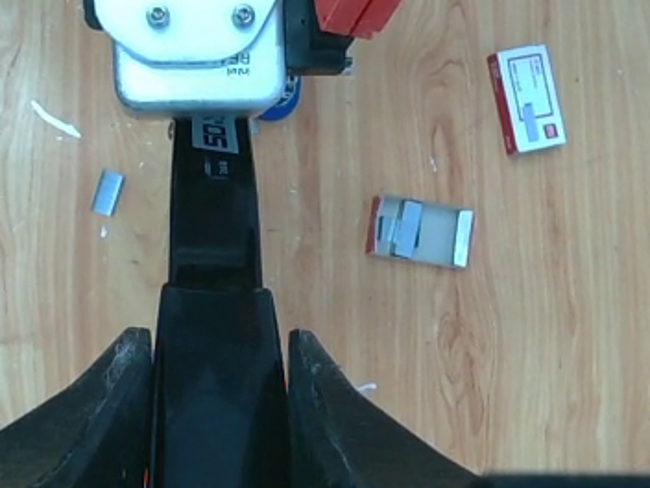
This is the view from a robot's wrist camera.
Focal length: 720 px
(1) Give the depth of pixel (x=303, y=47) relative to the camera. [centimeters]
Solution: 17.8 centimeters.
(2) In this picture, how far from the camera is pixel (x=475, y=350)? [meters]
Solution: 0.491 meters.
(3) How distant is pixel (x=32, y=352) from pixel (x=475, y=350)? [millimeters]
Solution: 284 millimeters.
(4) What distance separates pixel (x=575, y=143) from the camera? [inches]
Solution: 20.6 inches.
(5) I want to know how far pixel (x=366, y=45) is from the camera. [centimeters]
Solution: 47.7 centimeters.
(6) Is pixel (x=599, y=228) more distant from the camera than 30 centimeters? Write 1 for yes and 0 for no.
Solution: 1
